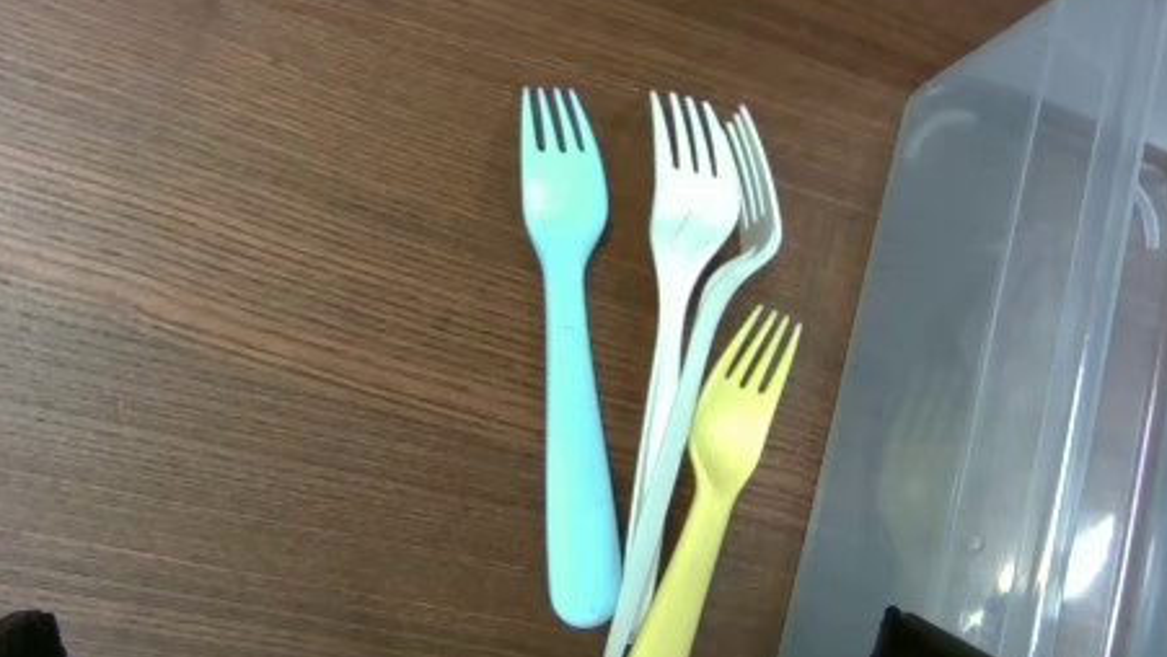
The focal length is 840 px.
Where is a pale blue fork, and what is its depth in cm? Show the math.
Position in the image: (562, 174)
Endpoints: (561, 90), (581, 628)
Apparent size = sqrt((581 - 561)**2 + (628 - 90)**2) = 538 px
Physical size ~ 15.8 cm
Distance from the camera = focal length * physical size / apparent size = 840 * 15.8 / 538 = 24.7 cm
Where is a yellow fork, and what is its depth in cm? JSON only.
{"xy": [746, 376], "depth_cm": 25.9}
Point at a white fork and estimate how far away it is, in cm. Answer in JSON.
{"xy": [759, 223], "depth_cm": 25.0}
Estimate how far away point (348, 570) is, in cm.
23.1
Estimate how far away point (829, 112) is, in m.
0.28
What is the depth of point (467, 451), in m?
0.24
